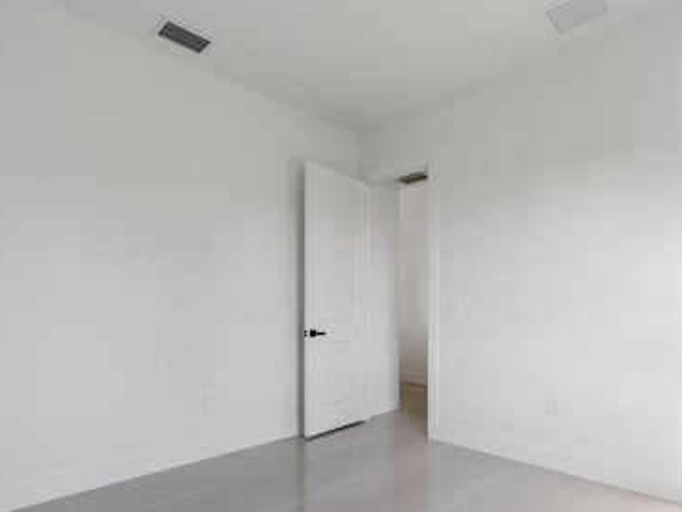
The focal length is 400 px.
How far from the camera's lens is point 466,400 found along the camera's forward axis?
318 centimetres

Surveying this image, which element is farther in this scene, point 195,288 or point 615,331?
point 195,288

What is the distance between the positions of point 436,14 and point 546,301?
2.04 meters

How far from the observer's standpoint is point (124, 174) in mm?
2895

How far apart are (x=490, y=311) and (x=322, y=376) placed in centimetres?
157

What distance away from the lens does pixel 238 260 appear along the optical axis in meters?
3.39

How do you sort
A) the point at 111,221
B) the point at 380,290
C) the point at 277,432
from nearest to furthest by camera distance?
the point at 111,221, the point at 277,432, the point at 380,290

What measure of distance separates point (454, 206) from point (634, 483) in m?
2.34

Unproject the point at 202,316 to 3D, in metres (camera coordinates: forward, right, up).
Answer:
(3.15, -1.06, -0.50)

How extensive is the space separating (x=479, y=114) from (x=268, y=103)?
5.89 ft

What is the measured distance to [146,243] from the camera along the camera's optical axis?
295 centimetres

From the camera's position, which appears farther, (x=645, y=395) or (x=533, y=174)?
(x=533, y=174)

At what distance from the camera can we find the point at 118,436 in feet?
8.70

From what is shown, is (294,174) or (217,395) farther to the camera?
(294,174)

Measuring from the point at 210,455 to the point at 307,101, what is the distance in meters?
3.08

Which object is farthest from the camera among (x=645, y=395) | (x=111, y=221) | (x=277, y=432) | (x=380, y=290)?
(x=380, y=290)

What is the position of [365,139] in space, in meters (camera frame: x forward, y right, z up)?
(4.41, 0.27, 1.17)

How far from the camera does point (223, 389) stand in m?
3.17

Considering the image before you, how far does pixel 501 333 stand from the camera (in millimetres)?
3057

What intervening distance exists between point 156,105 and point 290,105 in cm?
120

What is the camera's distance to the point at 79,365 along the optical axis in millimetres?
2581

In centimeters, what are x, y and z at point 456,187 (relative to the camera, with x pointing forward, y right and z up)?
(348, 100, 55)

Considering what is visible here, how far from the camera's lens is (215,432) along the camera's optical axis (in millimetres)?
3072
